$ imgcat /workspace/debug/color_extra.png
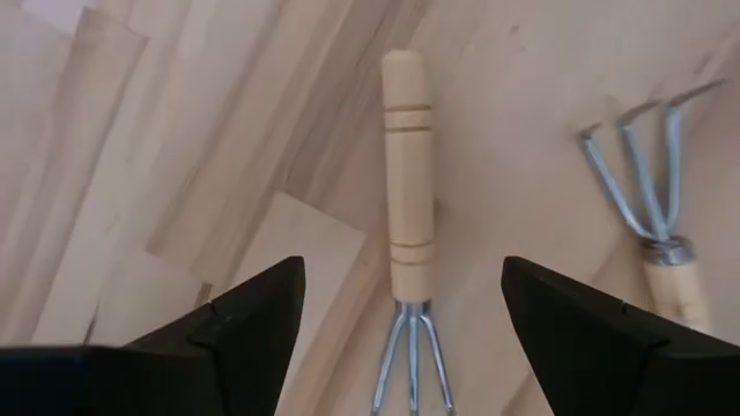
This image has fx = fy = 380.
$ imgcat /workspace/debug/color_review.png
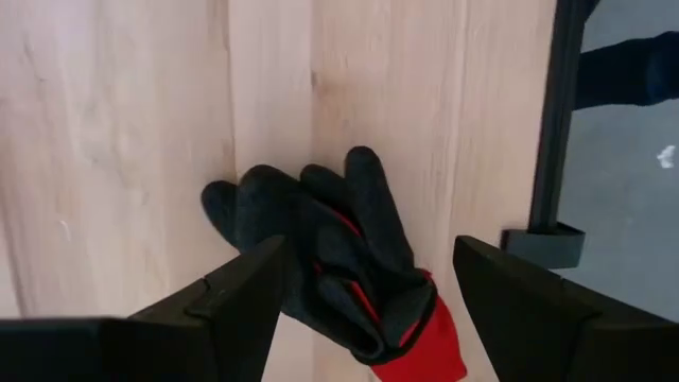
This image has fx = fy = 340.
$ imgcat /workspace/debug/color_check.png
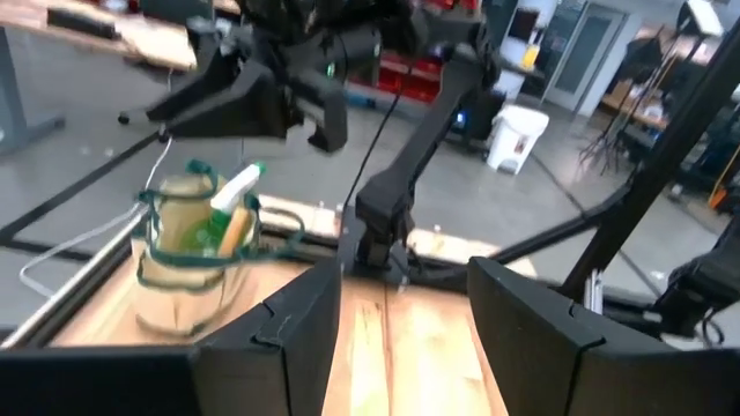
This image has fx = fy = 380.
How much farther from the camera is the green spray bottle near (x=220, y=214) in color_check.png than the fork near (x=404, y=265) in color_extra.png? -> 13.2in
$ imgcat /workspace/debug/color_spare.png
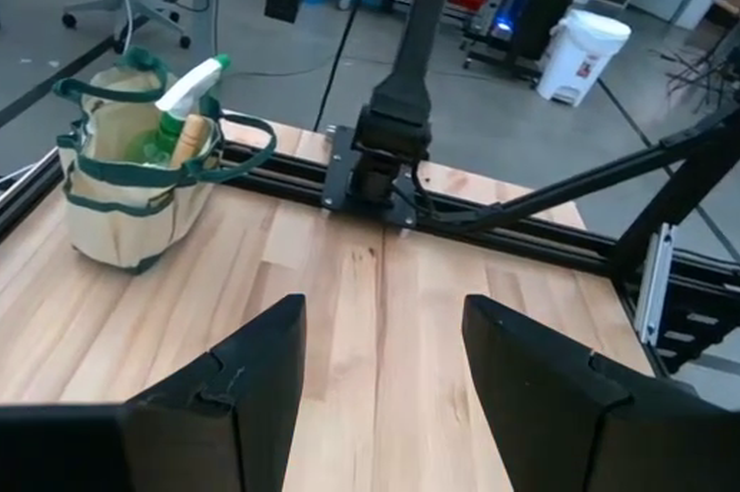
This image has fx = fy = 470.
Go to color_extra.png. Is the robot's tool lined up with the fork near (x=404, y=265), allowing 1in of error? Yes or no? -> yes
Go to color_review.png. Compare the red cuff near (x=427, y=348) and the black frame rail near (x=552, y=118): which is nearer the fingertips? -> the red cuff
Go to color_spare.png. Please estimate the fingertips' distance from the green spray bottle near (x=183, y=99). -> 16.0in
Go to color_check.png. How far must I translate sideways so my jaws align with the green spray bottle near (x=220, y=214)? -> 8.2in left
